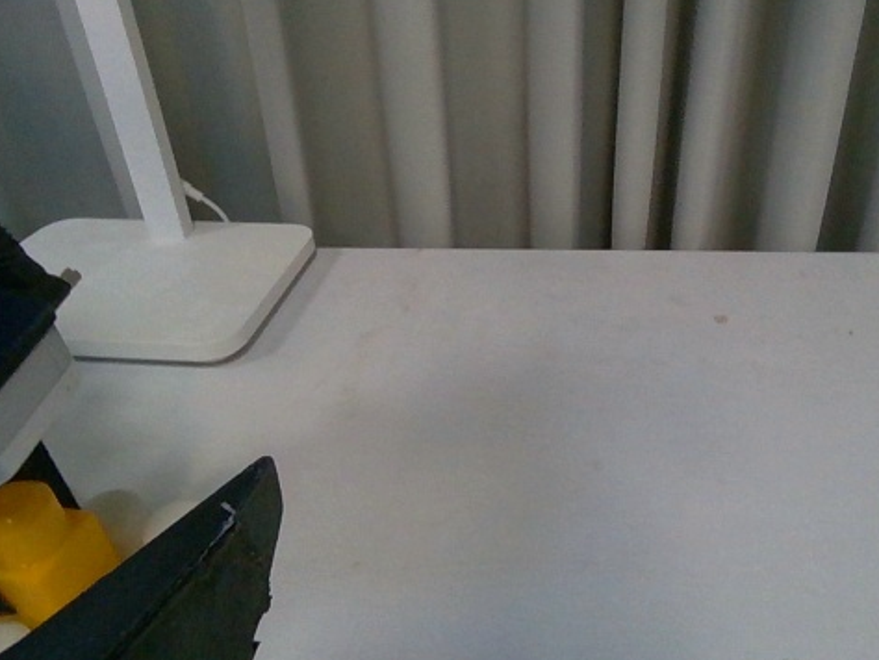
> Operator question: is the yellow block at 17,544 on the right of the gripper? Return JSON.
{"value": false}
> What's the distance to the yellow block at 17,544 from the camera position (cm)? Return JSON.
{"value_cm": 22.7}
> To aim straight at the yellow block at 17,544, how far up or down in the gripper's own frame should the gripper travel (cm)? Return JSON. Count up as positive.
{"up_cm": -10.7}
